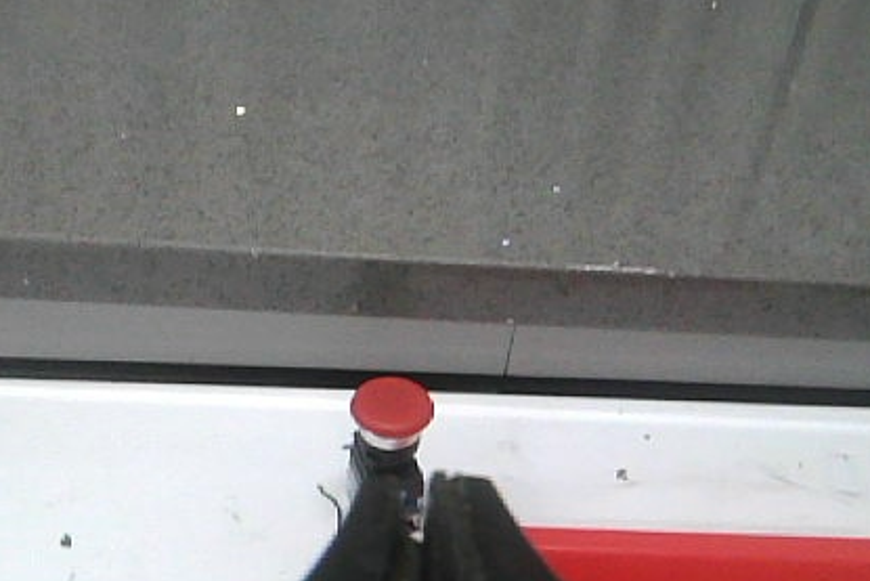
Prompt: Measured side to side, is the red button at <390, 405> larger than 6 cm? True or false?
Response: false

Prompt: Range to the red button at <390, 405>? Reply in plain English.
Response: I'd say 41.6 cm.

